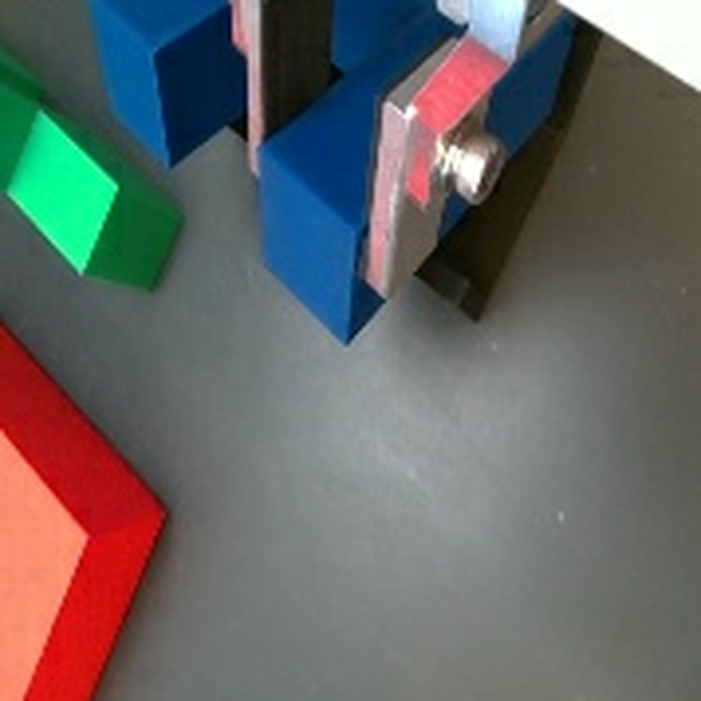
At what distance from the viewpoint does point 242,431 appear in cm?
25.6

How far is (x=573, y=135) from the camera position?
22.2 cm

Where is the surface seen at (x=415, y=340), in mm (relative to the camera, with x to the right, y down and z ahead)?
(24, -3, 236)

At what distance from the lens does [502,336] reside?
0.227 metres

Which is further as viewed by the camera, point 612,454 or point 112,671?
point 112,671

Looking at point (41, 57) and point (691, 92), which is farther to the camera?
point (41, 57)

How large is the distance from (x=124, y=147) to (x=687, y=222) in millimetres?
231

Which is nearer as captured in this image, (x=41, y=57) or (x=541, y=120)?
(x=541, y=120)

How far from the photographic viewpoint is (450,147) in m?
0.116

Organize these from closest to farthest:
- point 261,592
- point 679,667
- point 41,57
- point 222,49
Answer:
1. point 222,49
2. point 679,667
3. point 261,592
4. point 41,57

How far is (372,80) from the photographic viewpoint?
6.51 inches

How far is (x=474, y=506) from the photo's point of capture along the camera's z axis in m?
0.227

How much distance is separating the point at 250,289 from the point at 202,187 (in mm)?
42

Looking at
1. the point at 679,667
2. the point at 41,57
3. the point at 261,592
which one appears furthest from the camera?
the point at 41,57

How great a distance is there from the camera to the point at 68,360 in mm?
284

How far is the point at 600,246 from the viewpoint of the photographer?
218mm

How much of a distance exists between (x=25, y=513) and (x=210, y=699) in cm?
9.5

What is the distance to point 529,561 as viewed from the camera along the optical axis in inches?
8.70

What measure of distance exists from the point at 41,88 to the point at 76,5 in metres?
0.036

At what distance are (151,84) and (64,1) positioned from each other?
0.165 metres

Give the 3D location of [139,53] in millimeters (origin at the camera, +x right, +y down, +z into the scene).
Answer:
(-61, -65, 172)

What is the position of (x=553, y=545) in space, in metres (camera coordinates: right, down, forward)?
(0.069, 0.050, 0.219)

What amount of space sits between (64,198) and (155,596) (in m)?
0.132
